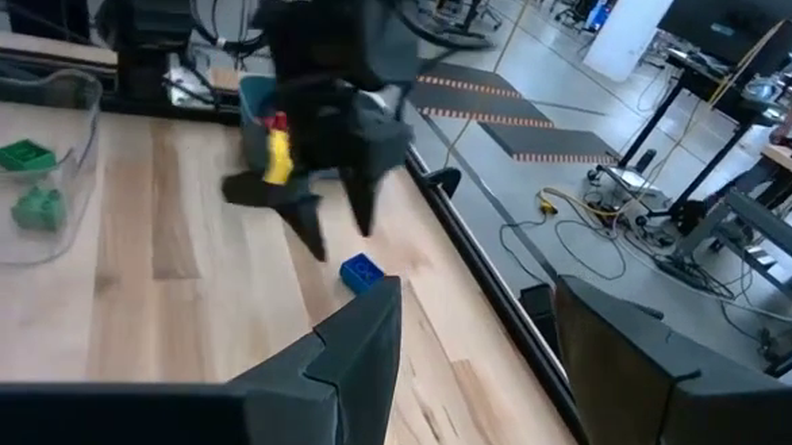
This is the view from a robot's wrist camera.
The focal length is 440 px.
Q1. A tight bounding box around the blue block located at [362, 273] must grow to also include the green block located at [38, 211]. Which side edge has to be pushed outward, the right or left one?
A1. Left

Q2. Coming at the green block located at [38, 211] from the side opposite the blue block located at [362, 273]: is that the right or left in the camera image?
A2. Left

